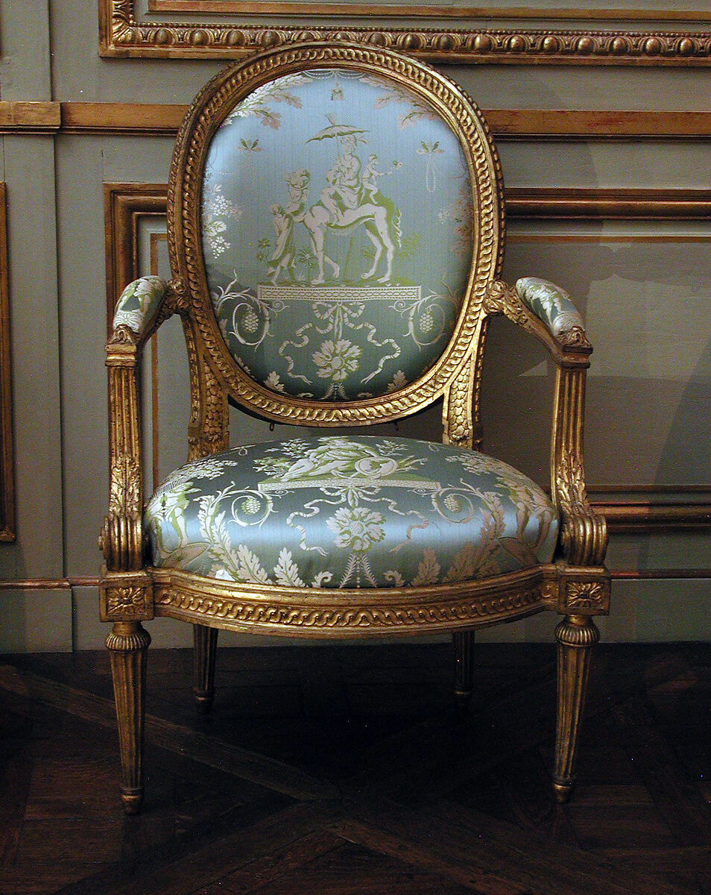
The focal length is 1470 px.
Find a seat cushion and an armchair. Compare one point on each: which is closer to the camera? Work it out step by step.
Seat cushion: pixel (349, 514), depth ~ 177.2 cm
Armchair: pixel (340, 344), depth ~ 211.6 cm
Comparison: 177.2 < 211.6
Closer: seat cushion
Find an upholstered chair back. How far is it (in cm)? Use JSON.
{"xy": [339, 225], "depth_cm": 211.9}
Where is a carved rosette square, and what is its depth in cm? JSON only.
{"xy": [126, 599], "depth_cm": 181.7}
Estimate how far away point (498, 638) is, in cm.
251.9
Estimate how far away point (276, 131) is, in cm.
210.8
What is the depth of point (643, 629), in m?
2.52
